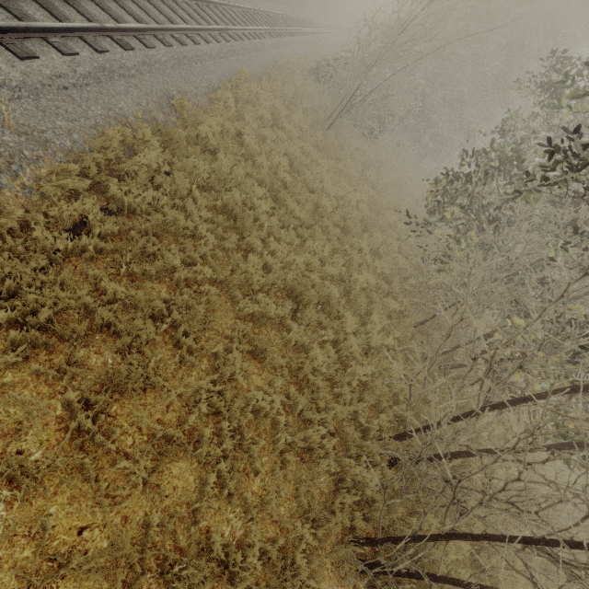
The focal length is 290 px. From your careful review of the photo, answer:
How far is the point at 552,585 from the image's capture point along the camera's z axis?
23.1 feet

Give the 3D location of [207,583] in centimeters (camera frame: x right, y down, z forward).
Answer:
(-97, 324, 330)

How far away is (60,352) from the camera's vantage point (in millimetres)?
3744

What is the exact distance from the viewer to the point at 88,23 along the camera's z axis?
6570 mm

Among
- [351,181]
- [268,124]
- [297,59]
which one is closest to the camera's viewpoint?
[268,124]

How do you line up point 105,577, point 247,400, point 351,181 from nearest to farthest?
point 105,577 < point 247,400 < point 351,181

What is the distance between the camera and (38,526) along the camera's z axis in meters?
2.99

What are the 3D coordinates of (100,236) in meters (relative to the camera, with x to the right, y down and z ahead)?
(-3.27, -0.97, 4.96)

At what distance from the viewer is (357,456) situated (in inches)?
227

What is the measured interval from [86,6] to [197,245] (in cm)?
694

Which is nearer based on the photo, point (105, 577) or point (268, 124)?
point (105, 577)

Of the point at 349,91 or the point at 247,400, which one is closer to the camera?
the point at 247,400

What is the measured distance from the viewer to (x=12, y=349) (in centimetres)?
355

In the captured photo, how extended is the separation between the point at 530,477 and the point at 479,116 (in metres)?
23.9

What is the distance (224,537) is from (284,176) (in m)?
9.11

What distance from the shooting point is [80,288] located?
441cm

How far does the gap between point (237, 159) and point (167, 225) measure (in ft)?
14.9

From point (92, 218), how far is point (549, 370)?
653 cm

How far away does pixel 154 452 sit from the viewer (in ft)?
12.3

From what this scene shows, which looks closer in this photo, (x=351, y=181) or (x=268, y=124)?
(x=268, y=124)

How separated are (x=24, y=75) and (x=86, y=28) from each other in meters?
2.56

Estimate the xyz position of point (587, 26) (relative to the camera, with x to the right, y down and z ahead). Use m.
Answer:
(19.91, -18.22, 20.00)

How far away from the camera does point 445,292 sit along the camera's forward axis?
27.0 ft
